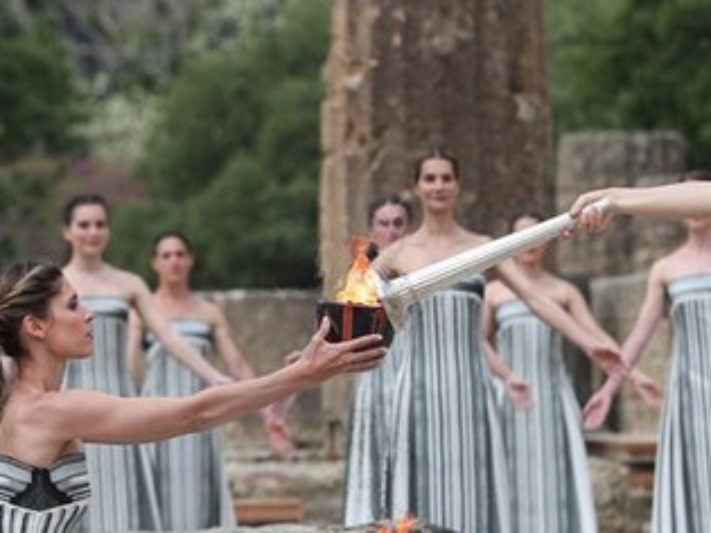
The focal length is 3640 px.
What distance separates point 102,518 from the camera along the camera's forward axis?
54.2 ft

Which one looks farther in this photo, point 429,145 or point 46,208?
point 46,208

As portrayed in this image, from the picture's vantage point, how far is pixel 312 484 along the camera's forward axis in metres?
21.8

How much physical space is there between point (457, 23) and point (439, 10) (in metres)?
0.13

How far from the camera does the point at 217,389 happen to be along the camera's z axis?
30.0 feet

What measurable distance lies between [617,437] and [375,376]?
22.8 ft

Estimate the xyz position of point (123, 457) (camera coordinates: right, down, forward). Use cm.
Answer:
(-107, 87, 1668)

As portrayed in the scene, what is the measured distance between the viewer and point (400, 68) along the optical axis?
21.1m

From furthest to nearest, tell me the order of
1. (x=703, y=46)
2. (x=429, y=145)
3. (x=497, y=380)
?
(x=703, y=46)
(x=429, y=145)
(x=497, y=380)

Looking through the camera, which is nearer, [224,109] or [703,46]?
[703,46]

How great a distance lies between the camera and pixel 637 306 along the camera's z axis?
23.8 m

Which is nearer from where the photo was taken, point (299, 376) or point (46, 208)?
point (299, 376)

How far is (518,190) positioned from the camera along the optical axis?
68.9 feet

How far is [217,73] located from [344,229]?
28767 mm

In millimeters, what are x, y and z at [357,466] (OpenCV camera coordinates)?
(10, 881, 16034)

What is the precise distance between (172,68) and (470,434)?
164ft

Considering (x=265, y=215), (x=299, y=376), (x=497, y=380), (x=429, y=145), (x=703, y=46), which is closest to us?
(x=299, y=376)

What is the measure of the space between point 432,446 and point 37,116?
2421 centimetres

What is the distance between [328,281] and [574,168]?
34.5ft

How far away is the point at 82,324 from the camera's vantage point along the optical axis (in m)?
9.45

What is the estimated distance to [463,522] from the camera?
15.8m

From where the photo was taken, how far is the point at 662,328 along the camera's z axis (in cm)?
2414

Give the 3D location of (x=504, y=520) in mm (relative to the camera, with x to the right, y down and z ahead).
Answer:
(656, 1118, 16015)
